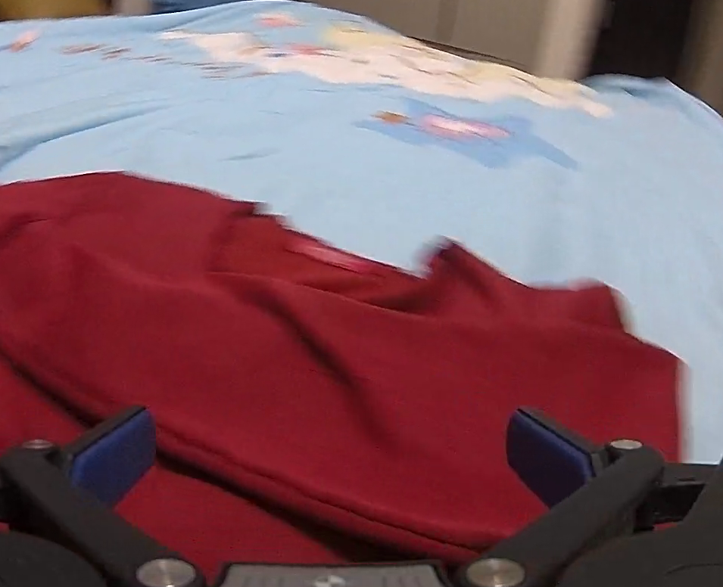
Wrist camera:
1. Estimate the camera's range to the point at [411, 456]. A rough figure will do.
I'd estimate 20 cm.
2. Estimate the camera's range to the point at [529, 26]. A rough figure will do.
I'd estimate 238 cm.
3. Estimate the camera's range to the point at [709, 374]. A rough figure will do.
I'd estimate 29 cm.
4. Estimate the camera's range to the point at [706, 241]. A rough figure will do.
I'd estimate 46 cm.
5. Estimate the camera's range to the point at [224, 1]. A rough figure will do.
I'd estimate 229 cm.
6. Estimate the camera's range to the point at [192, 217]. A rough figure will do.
I'd estimate 33 cm.
